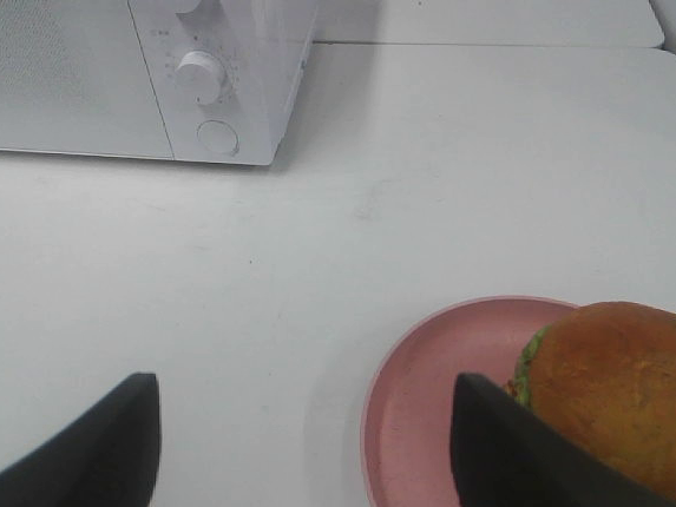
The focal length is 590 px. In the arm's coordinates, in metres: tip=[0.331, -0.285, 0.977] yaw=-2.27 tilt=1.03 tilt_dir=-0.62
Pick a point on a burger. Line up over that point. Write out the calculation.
Burger: at (614, 389)
Going straight down, the gripper lands: below the picture
Gap right in the picture: about 0.128 m
Gap up in the picture: about 0.072 m
Picture right, in the arm's axes = (cos(yaw), sin(yaw)) = (cos(-2.27), sin(-2.27)) = (-0.644, -0.765)
Picture up, in the arm's axes = (-sin(yaw), cos(yaw)) = (0.765, -0.644)
Move = gap right * picture right + gap up * picture up = 0.128 * (-0.644, -0.765) + 0.072 * (0.765, -0.644) = (-0.027, -0.144) m
Goal = tip + move = (0.331, -0.285) + (-0.027, -0.144) = (0.304, -0.429) m
Distance to move = sqrt((-0.027)^2 + (-0.144)^2) = 0.147 m
Lined up already (within 0.02 m)? 0.147 >= 0.02, so no
